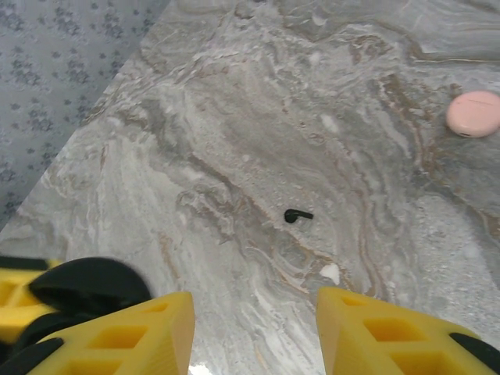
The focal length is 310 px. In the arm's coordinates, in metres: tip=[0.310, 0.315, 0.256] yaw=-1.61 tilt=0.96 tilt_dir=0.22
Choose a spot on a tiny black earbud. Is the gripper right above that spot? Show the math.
Tiny black earbud: pixel (292, 214)
Where the gripper would land: (341, 324)
Offset right in the image ≈ -0.037 m
Offset up in the image ≈ 0.114 m
Image right, in the arm's axes = (cos(yaw), sin(yaw)) = (cos(-1.61), sin(-1.61)) = (-0.039, -0.999)
Image up, in the arm's axes = (-sin(yaw), cos(yaw)) = (0.999, -0.039)
Move = offset right × image right + offset up × image up = -0.037 × (-0.039, -0.999) + 0.114 × (0.999, -0.039) = (0.115, 0.033) m
Goal = tip + move = (0.310, 0.315) + (0.115, 0.033) = (0.425, 0.348) m
Distance to move = √(0.115² + 0.033²) = 0.120 m
Lined up (within 0.02 m)? 0.120 ≥ 0.02, so no
